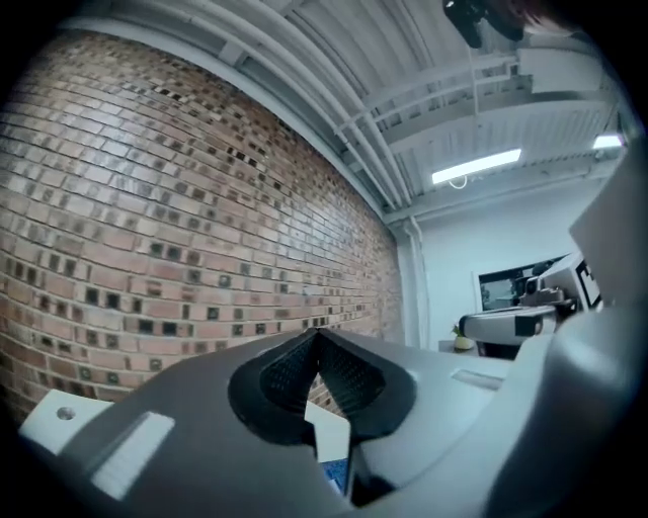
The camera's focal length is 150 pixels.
true distance the surface at <399, 309> to the surface at <217, 309>: 262 cm
true distance the surface at <240, 335> to the surface at <230, 134>: 95 cm
true distance the surface at <406, 293> to the surface at <365, 287>: 180 cm
sensor-to-surface at <365, 287> distance: 139 cm
camera-to-surface at <406, 293> distance: 263 cm
